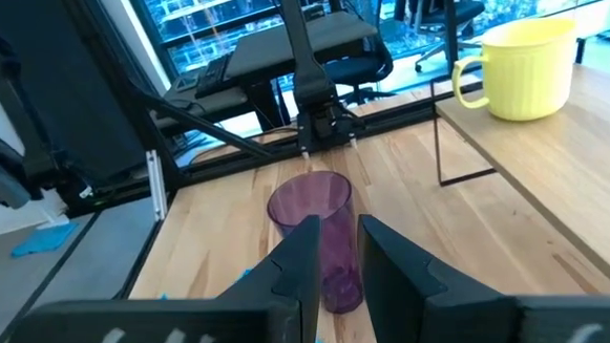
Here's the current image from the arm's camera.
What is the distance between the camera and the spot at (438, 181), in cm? 55.7 cm
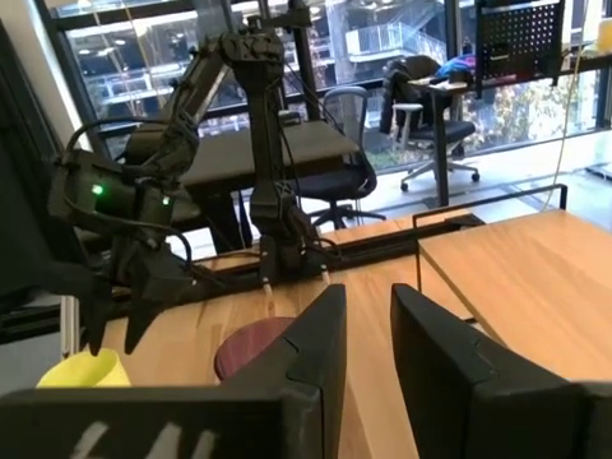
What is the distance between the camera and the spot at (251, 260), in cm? 84.0 cm
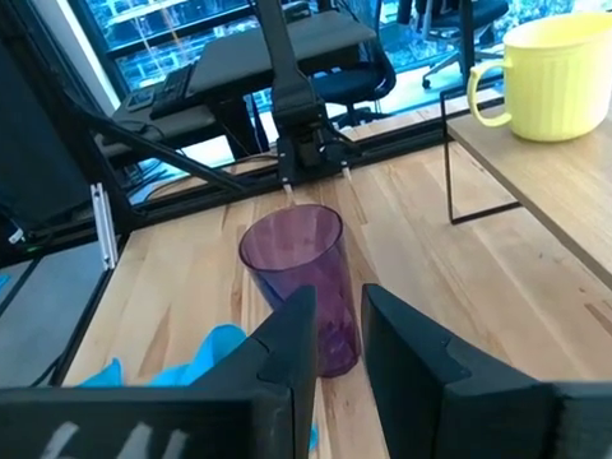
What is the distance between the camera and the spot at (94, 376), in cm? 47.7 cm
